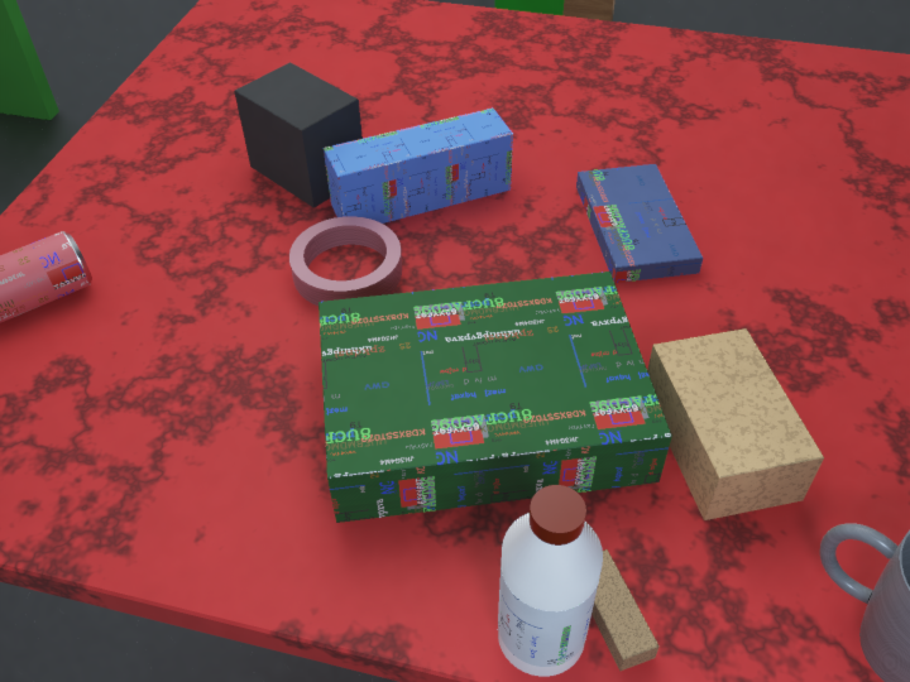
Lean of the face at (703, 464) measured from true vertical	0°
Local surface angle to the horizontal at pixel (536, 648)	90°
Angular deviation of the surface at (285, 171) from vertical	0°
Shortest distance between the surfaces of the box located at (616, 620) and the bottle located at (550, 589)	0.8cm
